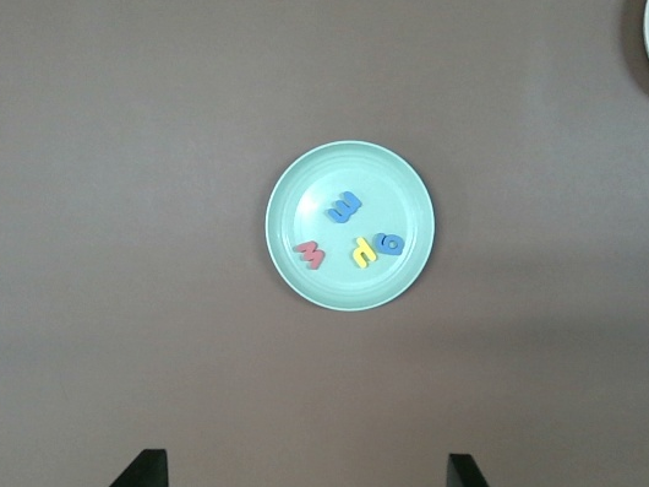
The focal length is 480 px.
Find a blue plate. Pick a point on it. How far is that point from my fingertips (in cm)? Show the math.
Where the fingertips would meet: at (308, 477), depth ≈ 16.4 cm
Blue plate: at (349, 212), depth ≈ 57.4 cm
Forward = object depth - fingertip depth = 57.4 - 16.4 = 41.0 cm
Right of the fingertips ≈ 2.4 cm
Down from the fingertips ≈ -16.4 cm
Straight-line distance = sqrt(forward^2 + right^2 + down^2) = sqrt(41.0^2 + 2.4^2 + (-16.4)^2) = 44.2 cm
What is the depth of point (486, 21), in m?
0.544
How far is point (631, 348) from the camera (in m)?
0.609
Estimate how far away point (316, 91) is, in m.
0.560
